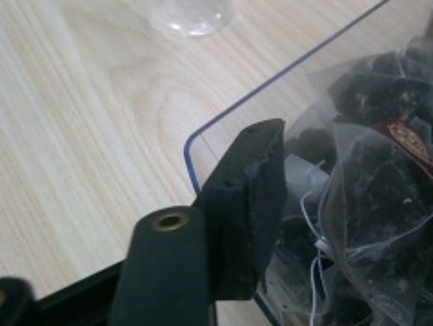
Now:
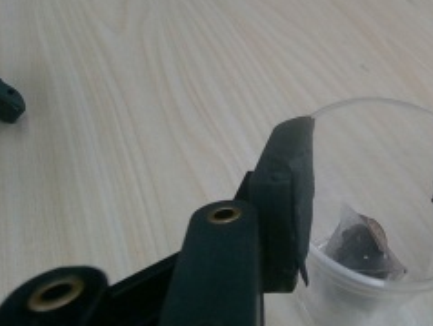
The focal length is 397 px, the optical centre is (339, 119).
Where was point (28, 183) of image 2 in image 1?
out of view
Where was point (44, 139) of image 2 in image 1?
out of view
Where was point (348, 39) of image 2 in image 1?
out of view
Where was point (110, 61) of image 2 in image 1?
out of view
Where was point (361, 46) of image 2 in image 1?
out of view
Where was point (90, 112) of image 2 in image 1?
out of view
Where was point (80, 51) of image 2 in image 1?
out of view
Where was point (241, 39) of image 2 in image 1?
out of view
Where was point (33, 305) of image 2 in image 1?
on the gripper
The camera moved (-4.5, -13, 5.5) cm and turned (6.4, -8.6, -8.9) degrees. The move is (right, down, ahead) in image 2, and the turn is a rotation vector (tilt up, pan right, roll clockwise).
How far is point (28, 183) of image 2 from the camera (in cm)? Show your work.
Same point in image 1: out of view, so can't triangulate
Estimated depth ≈ 20.9 cm
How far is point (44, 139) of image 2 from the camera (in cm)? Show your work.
Same point in image 1: out of view, so can't triangulate
Estimated depth ≈ 22.7 cm
